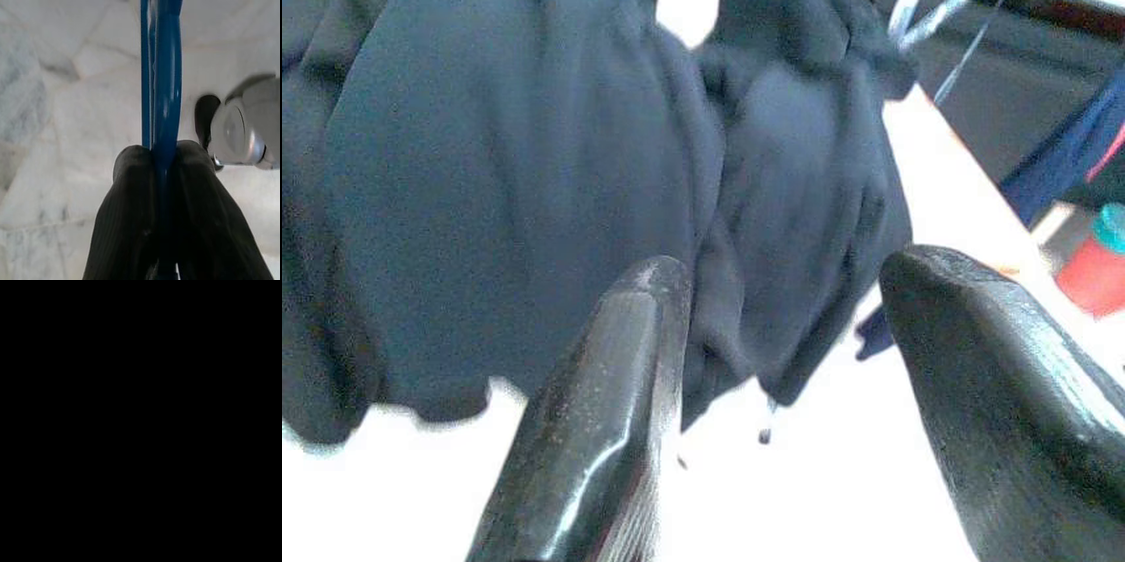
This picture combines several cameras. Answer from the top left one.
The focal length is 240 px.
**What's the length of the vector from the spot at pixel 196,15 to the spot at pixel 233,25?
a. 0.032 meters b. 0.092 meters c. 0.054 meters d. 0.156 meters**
b.

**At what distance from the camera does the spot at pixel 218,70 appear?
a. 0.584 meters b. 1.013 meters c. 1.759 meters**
a.

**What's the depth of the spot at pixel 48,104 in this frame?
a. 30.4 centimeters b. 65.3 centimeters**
b.

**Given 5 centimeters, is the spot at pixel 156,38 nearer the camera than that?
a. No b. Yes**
a.

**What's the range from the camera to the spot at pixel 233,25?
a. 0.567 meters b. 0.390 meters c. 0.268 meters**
a.

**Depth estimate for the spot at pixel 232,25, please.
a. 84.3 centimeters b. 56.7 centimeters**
b.

